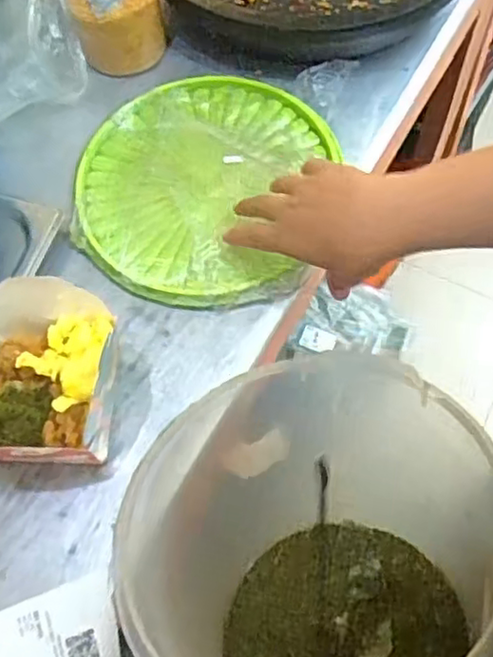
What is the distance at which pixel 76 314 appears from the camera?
0.496m

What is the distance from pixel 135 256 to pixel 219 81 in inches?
8.18

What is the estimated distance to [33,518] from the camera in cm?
50.3

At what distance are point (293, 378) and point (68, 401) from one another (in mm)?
170

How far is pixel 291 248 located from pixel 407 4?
1.031ft

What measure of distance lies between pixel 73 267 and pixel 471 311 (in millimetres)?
819

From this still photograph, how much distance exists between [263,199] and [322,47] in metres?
0.198

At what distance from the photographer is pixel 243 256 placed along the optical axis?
22.35 inches

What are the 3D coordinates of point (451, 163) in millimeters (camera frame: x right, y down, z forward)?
(136, -109, 427)

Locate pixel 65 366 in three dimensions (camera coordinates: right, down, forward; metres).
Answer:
(-0.132, 0.027, 0.488)

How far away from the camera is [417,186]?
0.442 metres

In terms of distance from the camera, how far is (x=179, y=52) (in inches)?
26.53

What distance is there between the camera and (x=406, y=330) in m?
1.220

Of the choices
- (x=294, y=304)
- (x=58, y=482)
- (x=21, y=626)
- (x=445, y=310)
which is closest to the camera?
(x=21, y=626)

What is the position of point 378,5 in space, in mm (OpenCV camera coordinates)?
(130, -320, 627)

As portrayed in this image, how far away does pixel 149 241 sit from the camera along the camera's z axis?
1.930ft

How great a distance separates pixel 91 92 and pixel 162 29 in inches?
3.84

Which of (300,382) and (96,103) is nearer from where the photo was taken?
(300,382)

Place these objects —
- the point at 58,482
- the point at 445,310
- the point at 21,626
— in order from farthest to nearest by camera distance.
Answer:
1. the point at 445,310
2. the point at 58,482
3. the point at 21,626

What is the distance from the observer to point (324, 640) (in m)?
0.588

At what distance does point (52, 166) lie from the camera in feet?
2.203

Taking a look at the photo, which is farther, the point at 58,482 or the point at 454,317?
the point at 454,317
